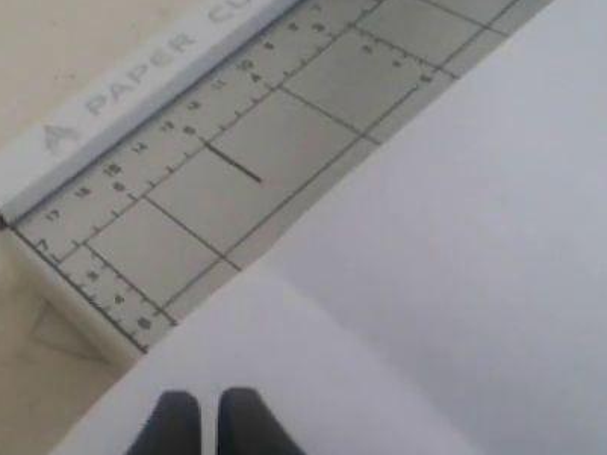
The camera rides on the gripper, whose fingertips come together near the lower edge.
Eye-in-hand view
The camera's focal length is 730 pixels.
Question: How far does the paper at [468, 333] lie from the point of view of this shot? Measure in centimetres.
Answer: 15.3

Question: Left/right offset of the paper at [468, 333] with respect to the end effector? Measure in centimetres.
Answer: 5.7 to the right

